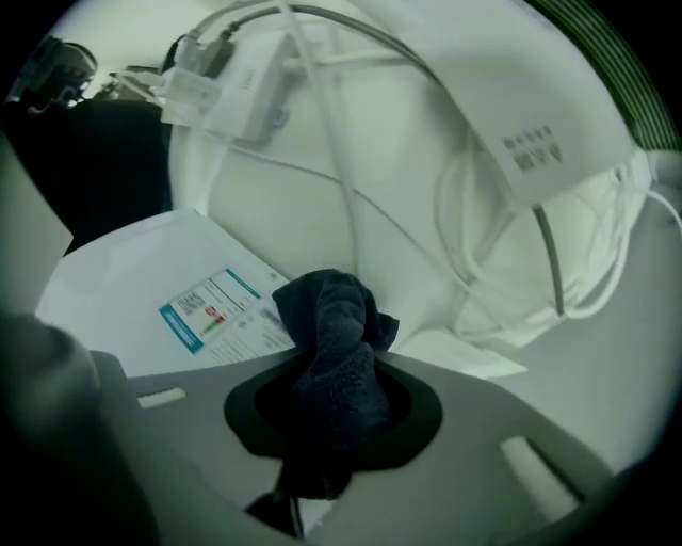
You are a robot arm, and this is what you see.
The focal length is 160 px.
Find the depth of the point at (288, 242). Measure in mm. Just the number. 151
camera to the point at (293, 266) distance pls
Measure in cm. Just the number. 16.0
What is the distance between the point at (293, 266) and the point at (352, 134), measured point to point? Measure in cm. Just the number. 12.5
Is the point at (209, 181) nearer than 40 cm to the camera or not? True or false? true
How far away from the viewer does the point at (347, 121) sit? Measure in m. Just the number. 0.089
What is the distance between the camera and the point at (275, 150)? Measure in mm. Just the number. 117
